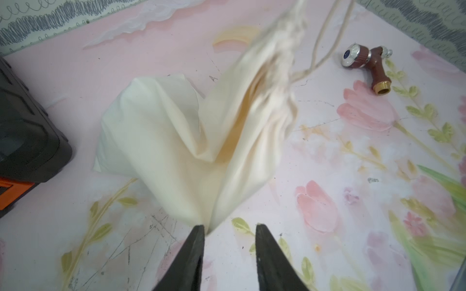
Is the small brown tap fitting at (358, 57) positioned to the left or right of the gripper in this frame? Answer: right
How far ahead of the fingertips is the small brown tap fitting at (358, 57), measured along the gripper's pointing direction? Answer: roughly 284 mm
